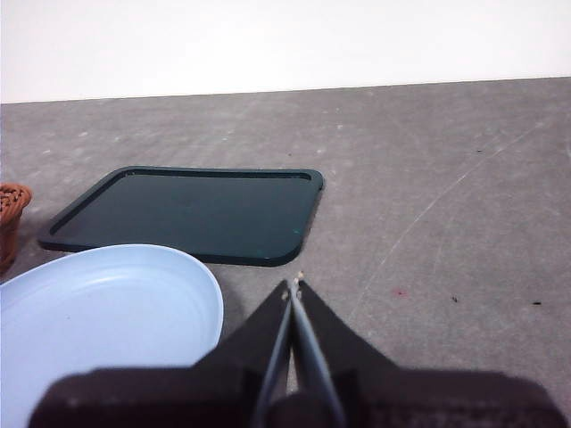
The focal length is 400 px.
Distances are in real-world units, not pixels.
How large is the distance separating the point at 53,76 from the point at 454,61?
782 millimetres

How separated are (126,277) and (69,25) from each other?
0.667 meters

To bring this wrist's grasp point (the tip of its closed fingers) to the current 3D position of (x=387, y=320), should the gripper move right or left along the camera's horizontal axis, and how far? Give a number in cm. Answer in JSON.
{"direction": "right", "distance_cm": 6.3}

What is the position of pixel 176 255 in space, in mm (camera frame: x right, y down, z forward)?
(-94, 34, 324)

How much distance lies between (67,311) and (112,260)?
50 mm

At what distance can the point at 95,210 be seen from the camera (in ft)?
1.410

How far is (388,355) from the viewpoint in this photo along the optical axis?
0.250m

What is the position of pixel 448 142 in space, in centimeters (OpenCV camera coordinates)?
(19.2, -8.7, 49.8)

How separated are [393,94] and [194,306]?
20.71 inches

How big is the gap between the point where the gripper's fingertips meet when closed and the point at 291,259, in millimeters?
213

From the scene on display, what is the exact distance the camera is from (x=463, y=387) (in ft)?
0.181

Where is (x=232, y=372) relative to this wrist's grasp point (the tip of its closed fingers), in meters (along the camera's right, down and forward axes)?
(-0.010, -0.007, -0.066)

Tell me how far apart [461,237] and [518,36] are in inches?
19.27

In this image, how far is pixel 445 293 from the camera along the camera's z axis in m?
0.288

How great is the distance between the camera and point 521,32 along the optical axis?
646 millimetres

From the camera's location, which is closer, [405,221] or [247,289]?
[247,289]

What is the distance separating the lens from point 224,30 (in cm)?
72.7

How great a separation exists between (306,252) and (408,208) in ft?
0.372

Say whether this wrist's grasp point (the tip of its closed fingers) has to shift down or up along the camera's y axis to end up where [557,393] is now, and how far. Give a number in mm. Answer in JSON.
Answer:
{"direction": "down", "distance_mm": 69}

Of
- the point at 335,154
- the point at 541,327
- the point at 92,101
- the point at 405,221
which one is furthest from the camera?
the point at 92,101

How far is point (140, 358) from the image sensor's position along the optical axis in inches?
10.62

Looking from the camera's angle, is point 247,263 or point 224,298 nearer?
point 224,298

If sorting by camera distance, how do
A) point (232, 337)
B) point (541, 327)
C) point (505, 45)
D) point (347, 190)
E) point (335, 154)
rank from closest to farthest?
point (232, 337) < point (541, 327) < point (347, 190) < point (335, 154) < point (505, 45)

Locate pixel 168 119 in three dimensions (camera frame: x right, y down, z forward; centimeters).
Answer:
(-21.3, -16.1, 69.1)

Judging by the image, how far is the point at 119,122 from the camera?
27.49 inches

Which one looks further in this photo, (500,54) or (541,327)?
(500,54)

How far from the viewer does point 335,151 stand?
20.14 inches
